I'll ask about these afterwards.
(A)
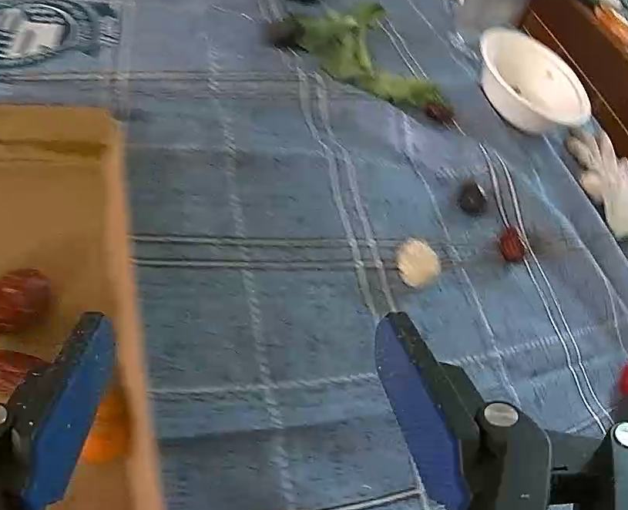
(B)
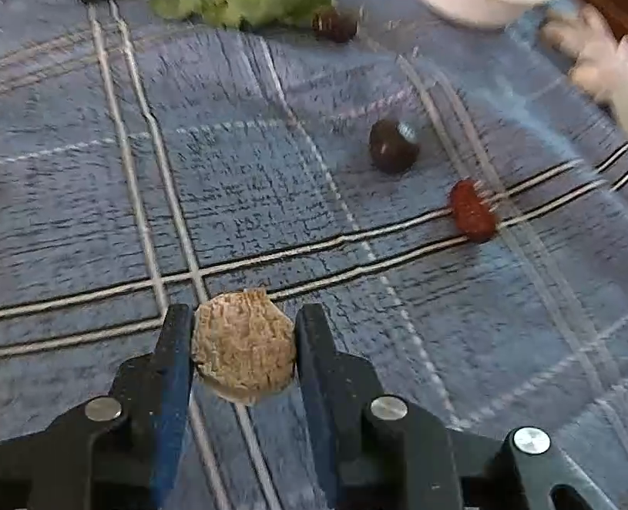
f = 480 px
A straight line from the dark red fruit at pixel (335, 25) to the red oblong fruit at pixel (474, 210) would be 15.4 cm long.
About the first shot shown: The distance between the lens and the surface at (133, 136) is 28.3 cm.
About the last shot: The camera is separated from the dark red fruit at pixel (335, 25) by 27.2 cm.
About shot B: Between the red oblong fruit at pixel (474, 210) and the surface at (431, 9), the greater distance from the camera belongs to the surface at (431, 9).
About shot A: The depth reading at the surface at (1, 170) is 22.9 cm.
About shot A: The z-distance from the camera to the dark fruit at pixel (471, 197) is 35.6 cm.
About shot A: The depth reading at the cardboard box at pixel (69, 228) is 23.0 cm.
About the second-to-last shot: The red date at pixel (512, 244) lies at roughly 34.1 cm from the camera.
